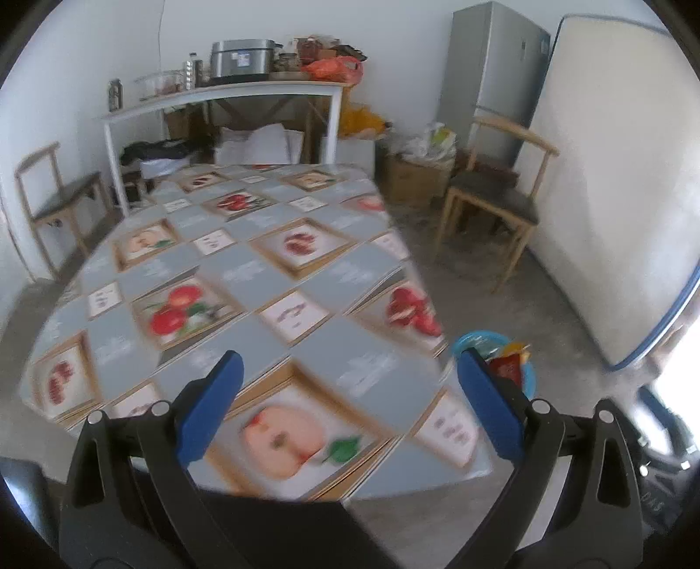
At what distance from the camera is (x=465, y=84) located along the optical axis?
1.466 metres

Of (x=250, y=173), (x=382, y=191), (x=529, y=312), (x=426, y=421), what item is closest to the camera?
(x=426, y=421)

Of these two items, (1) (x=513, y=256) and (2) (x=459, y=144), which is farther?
(2) (x=459, y=144)

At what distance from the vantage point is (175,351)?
0.241 m

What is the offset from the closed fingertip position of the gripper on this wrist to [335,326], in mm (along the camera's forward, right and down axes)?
(168, -17, 19)

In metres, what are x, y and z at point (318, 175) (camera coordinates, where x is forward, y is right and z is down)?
(0.670, -0.087, -0.269)

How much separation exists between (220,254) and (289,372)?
0.229 meters

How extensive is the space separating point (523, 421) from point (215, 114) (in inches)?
95.90

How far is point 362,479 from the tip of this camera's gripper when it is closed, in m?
0.136

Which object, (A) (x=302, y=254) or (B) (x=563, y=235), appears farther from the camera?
(B) (x=563, y=235)

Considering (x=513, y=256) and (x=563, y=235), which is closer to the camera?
(x=513, y=256)

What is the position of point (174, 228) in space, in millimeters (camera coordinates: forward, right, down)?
(422, -334, -94)

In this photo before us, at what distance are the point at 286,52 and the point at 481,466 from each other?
1527 mm

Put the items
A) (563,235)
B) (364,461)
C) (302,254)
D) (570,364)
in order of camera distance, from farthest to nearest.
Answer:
(563,235)
(570,364)
(302,254)
(364,461)

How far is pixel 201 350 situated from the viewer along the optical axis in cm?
25.0

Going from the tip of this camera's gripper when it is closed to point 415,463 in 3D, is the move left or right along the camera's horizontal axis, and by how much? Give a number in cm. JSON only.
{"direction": "right", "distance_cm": 5.4}

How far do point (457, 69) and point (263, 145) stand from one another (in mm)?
1607

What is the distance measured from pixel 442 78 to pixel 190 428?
258.3cm

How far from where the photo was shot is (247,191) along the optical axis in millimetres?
559

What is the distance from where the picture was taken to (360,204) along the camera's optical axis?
545 mm

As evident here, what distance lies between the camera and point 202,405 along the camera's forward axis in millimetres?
72

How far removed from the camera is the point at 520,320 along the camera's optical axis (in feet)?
3.333

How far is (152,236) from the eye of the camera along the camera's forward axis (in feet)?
1.291

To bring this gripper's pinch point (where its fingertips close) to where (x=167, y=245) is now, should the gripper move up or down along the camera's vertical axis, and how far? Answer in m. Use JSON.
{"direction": "up", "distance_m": 0.091}

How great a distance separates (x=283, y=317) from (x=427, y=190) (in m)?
1.563

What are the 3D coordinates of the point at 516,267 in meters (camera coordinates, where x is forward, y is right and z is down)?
(1.327, 0.940, -0.059)

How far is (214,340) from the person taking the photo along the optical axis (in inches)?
10.33
